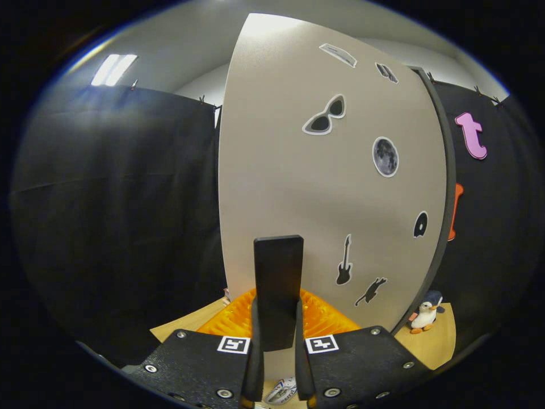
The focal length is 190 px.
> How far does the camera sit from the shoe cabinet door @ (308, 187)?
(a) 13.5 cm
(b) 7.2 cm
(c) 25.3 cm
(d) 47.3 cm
(a) 13.5 cm
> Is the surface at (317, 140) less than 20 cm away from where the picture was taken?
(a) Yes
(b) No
(a) Yes
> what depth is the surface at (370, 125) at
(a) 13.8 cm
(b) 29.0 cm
(a) 13.8 cm
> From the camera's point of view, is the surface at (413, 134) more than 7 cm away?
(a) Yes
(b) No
(a) Yes
